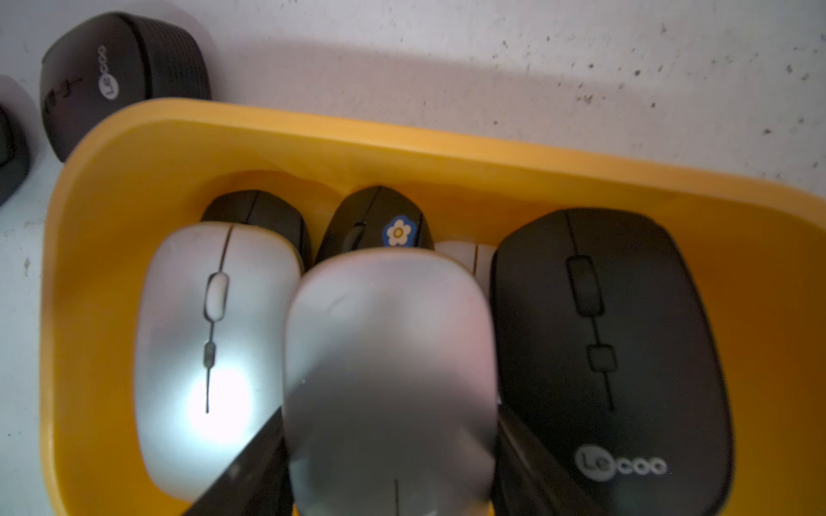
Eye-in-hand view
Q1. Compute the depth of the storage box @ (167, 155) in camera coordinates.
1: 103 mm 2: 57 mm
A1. 1

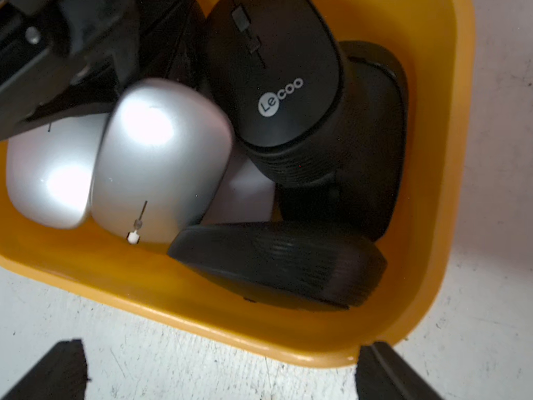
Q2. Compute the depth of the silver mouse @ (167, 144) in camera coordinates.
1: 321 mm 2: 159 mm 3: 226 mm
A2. 2

